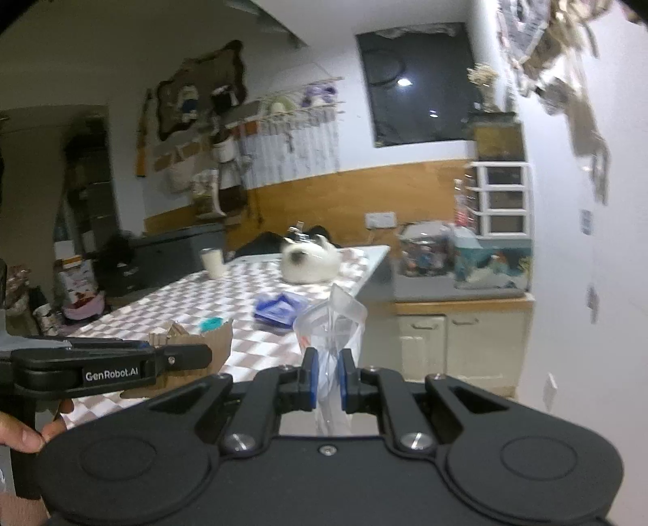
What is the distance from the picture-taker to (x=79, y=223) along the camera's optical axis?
195.4 cm

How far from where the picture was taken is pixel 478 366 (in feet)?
3.767

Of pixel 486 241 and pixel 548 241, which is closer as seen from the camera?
pixel 548 241

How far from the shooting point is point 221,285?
0.891 meters

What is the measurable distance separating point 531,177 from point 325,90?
1234mm

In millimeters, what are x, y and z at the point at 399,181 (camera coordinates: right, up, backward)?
(387, 549, -1582)

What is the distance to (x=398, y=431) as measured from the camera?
0.192ft

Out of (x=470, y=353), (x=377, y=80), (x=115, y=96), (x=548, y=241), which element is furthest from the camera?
(x=115, y=96)

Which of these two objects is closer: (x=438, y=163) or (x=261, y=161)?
(x=438, y=163)

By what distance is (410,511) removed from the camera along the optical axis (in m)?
0.036

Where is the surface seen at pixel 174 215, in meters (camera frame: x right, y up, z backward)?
(-1.269, 0.528, -2.185)

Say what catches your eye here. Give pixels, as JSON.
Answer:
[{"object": "crumpled clear plastic bag", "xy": [332, 320]}]

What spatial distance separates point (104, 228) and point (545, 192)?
286.3cm

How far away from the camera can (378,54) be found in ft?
4.660

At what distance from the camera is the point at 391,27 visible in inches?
51.82

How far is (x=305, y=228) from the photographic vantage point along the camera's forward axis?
6.064 feet

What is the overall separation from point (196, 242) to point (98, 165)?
1341mm

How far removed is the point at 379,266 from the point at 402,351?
0.493 m
